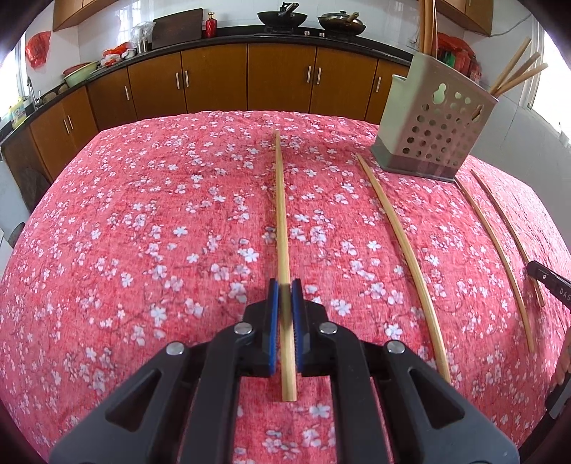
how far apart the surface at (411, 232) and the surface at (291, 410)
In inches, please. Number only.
6.6

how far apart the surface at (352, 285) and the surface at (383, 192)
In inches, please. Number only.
4.1

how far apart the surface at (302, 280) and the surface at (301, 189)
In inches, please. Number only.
3.5

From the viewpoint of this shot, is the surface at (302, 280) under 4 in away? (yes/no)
no

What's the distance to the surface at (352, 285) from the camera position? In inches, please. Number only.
5.4

